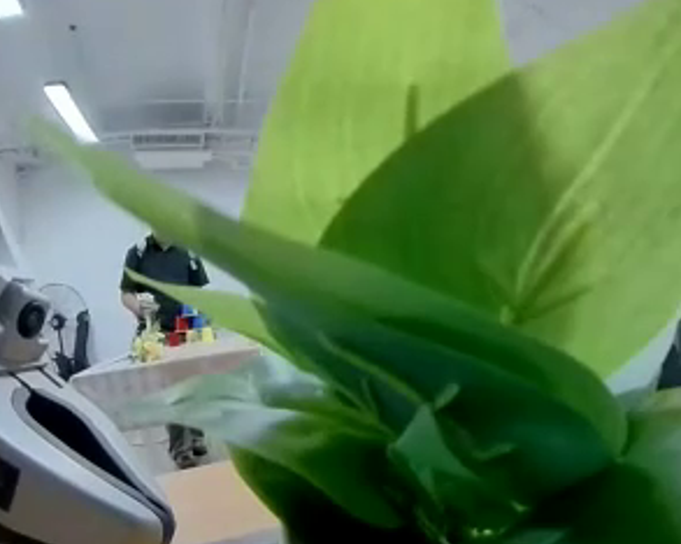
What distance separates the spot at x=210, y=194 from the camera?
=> Its depth is about 5.46 m.
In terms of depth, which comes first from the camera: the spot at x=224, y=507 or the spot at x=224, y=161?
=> That's the spot at x=224, y=507.
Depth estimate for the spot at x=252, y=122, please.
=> The camera is 5.10 m from the spot at x=252, y=122.
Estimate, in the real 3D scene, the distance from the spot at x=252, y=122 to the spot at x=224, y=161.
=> Straight line: 0.63 m.
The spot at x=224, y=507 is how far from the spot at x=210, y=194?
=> Estimated: 5.61 m.
